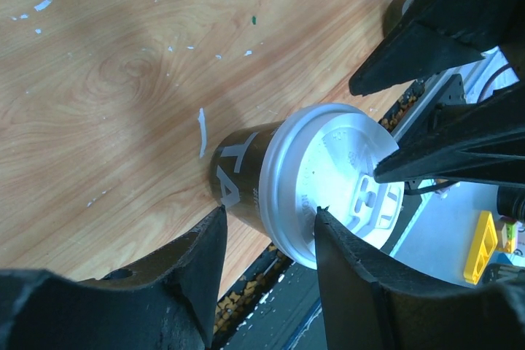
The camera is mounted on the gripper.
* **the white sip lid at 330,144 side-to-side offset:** Right by 2.8 cm.
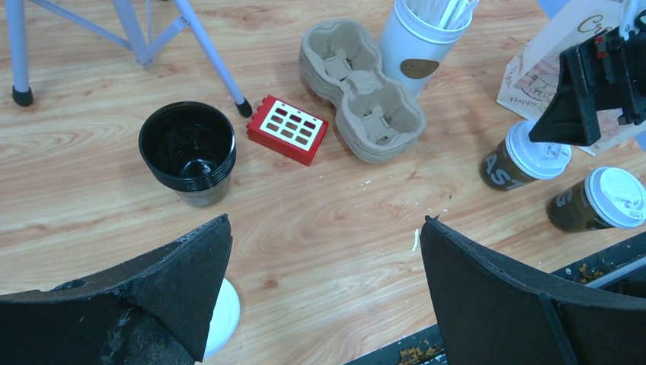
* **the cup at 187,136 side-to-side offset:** Left by 15.9 cm.
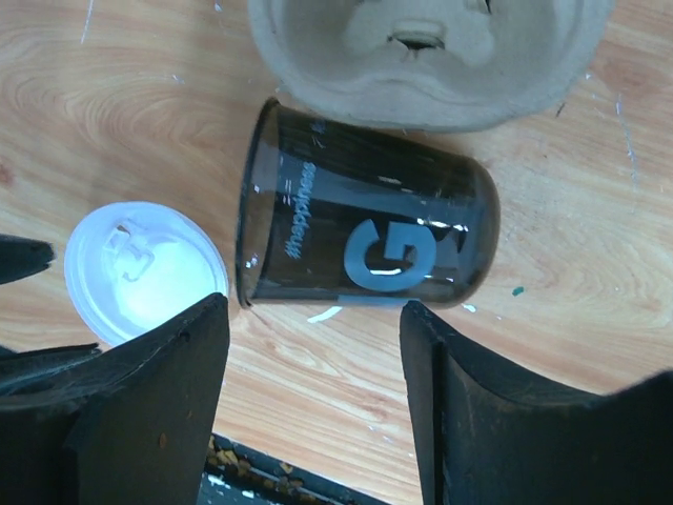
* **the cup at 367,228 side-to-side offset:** Right by 1.8 cm.
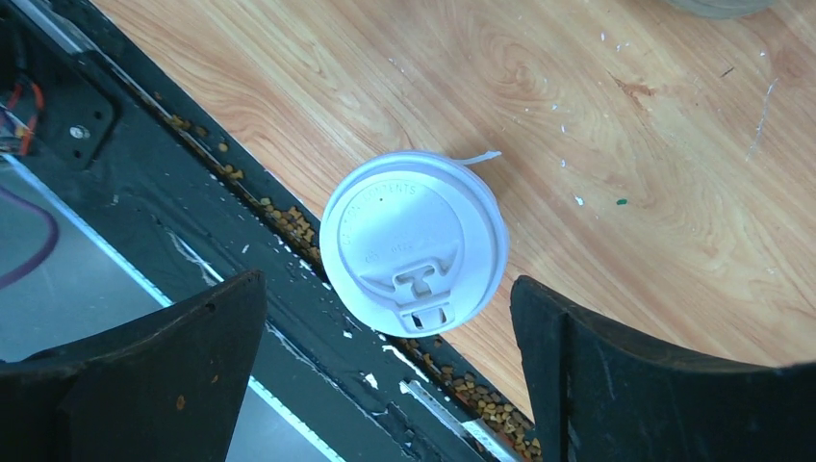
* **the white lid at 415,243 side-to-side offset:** Right by 1.1 cm.
